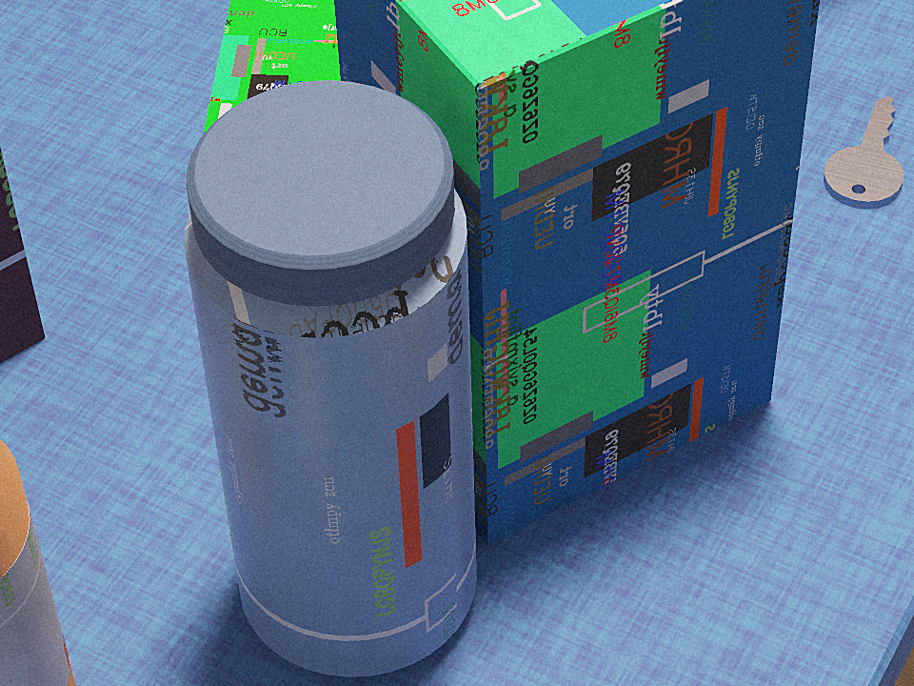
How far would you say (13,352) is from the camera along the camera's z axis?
2.149 feet

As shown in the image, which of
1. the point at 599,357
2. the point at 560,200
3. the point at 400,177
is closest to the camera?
the point at 400,177

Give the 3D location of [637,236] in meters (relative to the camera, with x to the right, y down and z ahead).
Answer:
(0.043, -0.025, 0.554)

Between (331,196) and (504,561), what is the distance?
0.518 ft

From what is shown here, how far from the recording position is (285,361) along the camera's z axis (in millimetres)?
489

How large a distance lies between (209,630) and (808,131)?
24.6cm

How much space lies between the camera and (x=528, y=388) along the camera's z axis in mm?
571

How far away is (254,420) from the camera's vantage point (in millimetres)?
510

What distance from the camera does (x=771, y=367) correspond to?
2.059 feet

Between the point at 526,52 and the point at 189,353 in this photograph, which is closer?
the point at 526,52

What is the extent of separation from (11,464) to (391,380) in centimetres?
8.8

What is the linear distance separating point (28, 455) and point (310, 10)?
162mm

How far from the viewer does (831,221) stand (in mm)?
684

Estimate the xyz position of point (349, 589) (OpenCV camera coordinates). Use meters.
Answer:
(-0.025, 0.058, 0.549)

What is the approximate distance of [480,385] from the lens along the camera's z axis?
563 mm

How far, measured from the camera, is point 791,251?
0.677 metres

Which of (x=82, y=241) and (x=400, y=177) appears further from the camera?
(x=82, y=241)
